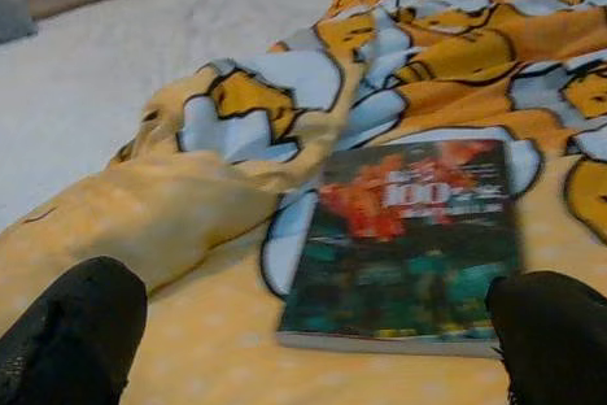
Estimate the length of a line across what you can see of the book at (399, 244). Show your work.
Real size ≈ 13.5 cm
Edges: (306, 241), (519, 249)
Size in pixels = √((519 − 306)² + (249 − 241)²) = 213 px
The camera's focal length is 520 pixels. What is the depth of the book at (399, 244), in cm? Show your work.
Distance = focal length × real size ÷ size in pixels = 520 × 13.5 ÷ 213 = 33.0 cm
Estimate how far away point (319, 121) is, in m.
0.450
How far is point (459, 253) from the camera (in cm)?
32.2
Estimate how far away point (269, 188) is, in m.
0.386
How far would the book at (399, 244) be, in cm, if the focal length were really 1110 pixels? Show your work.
Distance = focal length × real size ÷ size in pixels = 1110 × 13.5 ÷ 213 = 70.4 cm
